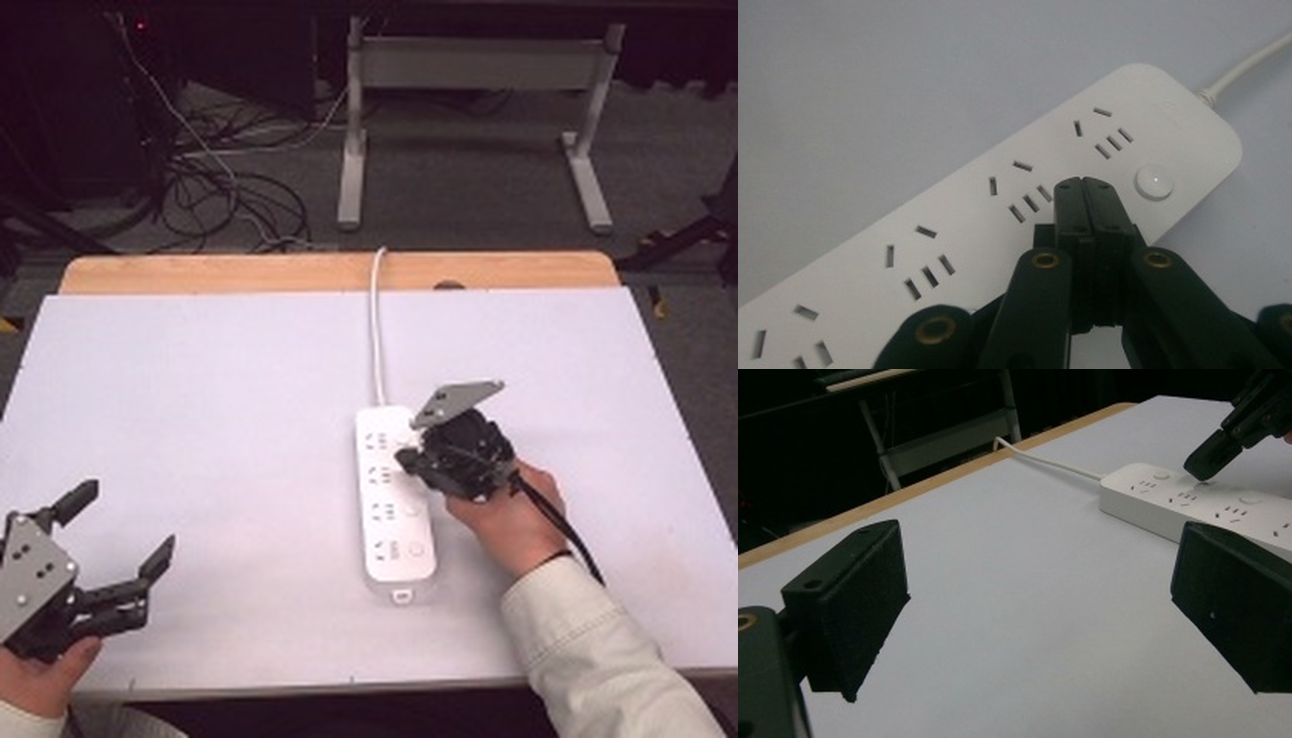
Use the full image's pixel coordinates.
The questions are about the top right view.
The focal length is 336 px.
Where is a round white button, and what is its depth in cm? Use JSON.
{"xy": [1153, 183], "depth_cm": 12.7}
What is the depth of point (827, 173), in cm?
15.8
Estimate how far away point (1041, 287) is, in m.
0.062
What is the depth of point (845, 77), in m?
0.185
